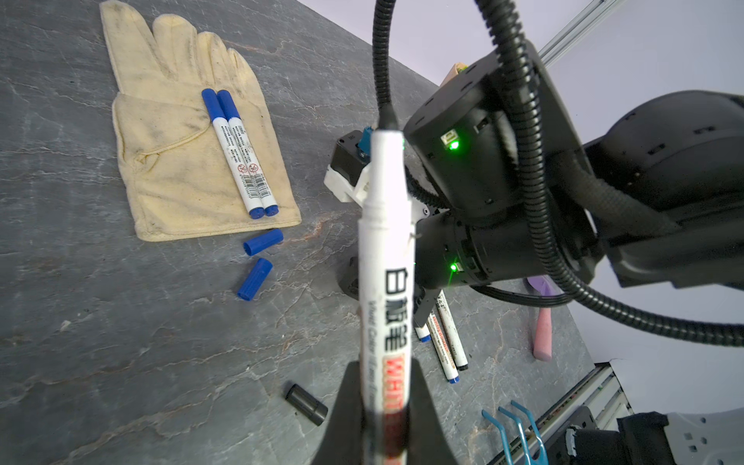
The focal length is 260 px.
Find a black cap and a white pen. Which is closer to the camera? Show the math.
Black cap: at (298, 398), depth ≈ 20.6 cm
White pen: at (223, 95), depth ≈ 27.4 cm
Depths: 20.6 < 27.4
Closer to the camera: black cap
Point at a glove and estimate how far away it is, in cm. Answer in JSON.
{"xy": [182, 189], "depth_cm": 22.5}
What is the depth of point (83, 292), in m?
0.17
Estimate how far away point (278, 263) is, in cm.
25.4
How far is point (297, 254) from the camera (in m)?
0.27
